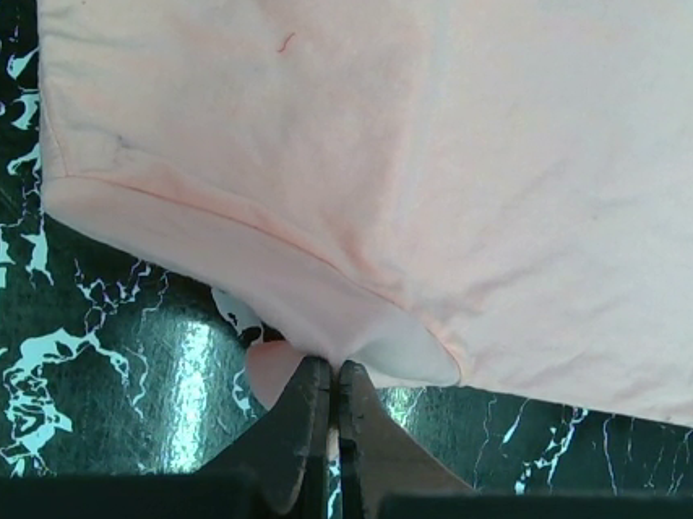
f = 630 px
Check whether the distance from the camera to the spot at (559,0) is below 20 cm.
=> no
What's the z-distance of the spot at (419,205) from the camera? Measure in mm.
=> 312 mm
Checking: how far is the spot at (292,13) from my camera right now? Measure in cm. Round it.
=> 28 cm
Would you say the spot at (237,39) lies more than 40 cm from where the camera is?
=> no
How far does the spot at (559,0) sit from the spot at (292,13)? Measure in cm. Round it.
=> 15 cm
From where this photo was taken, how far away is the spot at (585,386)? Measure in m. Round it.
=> 0.37 m
